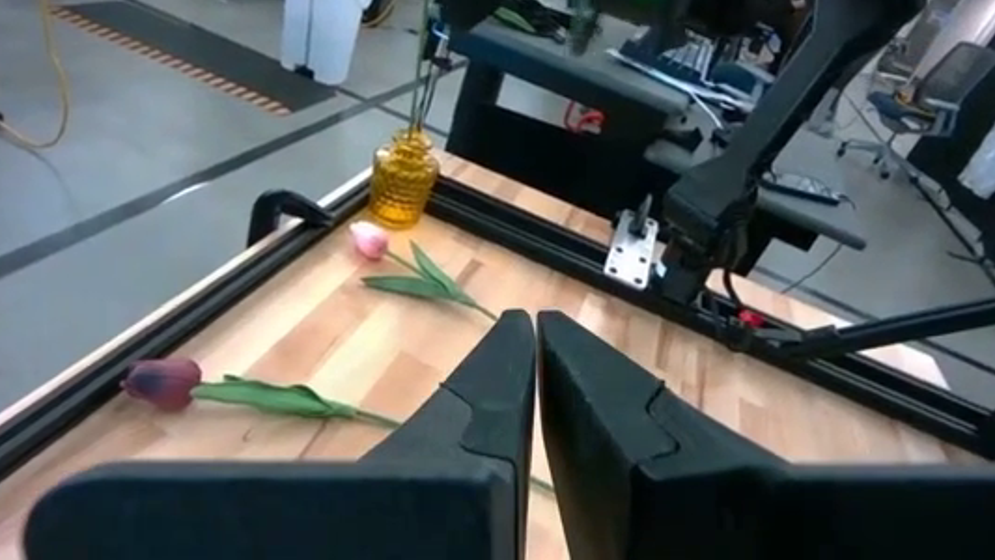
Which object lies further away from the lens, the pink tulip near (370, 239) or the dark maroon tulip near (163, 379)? The more distant is the pink tulip.
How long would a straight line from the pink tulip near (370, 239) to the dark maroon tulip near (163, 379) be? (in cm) About 25cm, straight-line.
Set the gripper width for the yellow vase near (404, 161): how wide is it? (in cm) Maybe 7cm.
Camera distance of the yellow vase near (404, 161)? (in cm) It's 67cm away.
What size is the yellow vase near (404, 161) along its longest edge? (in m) Estimated 0.11m.
